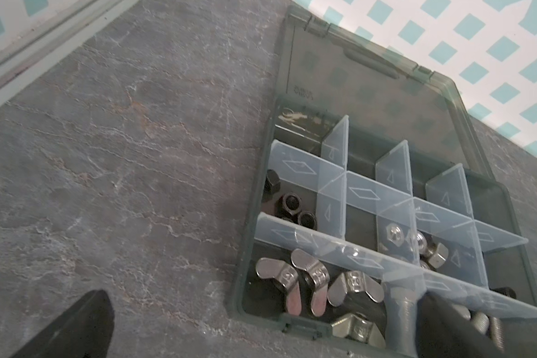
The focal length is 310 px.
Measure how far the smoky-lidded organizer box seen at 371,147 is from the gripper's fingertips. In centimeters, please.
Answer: Close to 29.2 centimeters.
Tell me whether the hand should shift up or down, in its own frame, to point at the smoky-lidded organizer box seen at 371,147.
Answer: Go down.
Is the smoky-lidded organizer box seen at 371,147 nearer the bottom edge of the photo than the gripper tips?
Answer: No.
